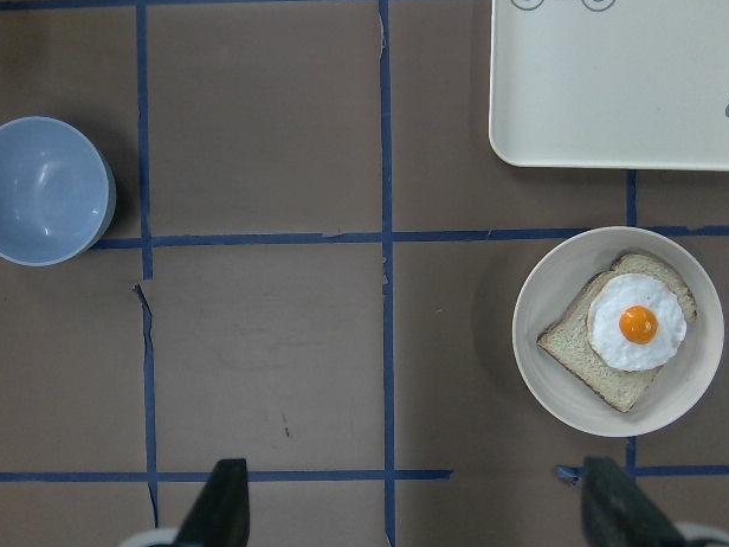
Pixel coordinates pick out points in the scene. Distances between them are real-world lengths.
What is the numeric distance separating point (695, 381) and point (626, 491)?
470mm

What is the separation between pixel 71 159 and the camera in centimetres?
53.5

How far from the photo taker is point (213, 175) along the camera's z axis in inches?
21.44

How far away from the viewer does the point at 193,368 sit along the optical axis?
549 mm

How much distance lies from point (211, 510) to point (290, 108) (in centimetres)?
47.6

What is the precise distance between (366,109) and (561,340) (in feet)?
0.958

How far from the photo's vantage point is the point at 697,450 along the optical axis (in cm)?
54.0

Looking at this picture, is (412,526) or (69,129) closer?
(69,129)

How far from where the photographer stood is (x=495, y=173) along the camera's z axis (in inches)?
21.21

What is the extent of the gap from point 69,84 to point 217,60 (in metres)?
0.149

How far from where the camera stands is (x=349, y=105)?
54.0cm

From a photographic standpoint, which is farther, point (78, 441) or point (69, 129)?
point (78, 441)

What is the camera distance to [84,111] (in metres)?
0.546

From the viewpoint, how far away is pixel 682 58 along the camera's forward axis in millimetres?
531

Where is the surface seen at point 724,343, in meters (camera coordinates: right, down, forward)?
(0.355, 0.069, 0.537)

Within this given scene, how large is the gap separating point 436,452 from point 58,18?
0.571 metres

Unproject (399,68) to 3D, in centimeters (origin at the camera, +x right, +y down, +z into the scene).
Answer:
(3.4, -20.1, 53.8)

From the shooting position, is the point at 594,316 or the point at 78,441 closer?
the point at 594,316

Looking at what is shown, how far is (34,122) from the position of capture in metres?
0.508

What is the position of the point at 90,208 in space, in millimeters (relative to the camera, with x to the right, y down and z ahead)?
(-269, -63, 541)

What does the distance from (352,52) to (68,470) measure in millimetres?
506
